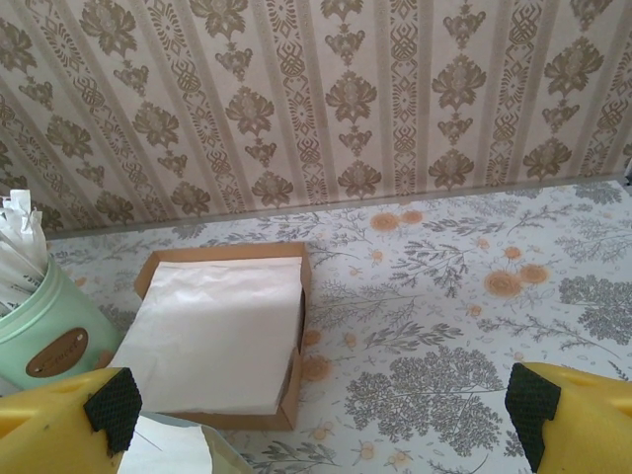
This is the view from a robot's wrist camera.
<question>What is the distance that the fingertips are from the brown cardboard box at pixel (283, 420)? (Unit: cm)</question>
<answer>About 29.8 cm.</answer>
<question>Determine if the end effector, advanced 49 cm along its pointing direction, would still be short of the white napkin at pixel (209, 343). Answer yes or no.</question>
<answer>No.</answer>
<question>how far left or right do the fingers have to go to be in line with the white napkin at pixel (209, 343)
(Unit: cm)</question>
<answer>11.6 cm to the left.</answer>
